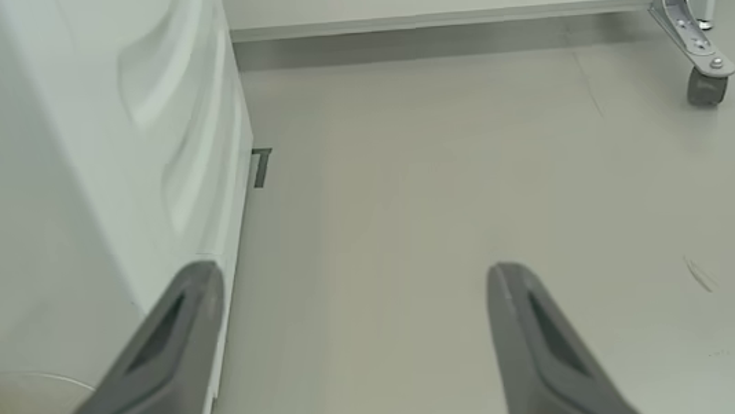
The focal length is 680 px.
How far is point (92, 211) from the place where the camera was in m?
0.371

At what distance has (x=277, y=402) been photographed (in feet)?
1.966

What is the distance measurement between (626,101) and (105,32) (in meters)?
0.730

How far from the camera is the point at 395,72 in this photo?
3.463 feet

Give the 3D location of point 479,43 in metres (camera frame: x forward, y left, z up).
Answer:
(1.102, -0.167, 0.258)

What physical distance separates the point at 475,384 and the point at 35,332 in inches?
14.58

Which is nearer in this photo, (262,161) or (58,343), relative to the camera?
(58,343)

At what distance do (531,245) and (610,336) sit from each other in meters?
0.137

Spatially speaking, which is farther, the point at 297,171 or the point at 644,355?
the point at 297,171

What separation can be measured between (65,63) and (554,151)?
2.110 ft

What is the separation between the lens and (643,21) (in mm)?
1112

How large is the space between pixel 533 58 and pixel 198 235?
2.177 feet

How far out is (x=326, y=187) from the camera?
845mm

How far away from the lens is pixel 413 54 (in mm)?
1093

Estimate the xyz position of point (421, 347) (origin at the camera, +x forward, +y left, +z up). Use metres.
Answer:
(0.640, -0.047, -0.132)

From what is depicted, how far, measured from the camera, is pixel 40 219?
0.370 metres

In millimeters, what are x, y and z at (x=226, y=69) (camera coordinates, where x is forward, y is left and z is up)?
(787, 169, 160)

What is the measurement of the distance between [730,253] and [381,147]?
42.1 centimetres

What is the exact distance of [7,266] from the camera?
389mm

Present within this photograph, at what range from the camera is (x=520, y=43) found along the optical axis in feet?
3.574

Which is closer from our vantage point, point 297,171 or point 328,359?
point 328,359

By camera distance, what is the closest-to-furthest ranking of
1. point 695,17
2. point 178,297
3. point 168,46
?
1. point 178,297
2. point 168,46
3. point 695,17

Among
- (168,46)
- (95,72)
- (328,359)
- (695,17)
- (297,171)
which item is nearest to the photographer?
(95,72)
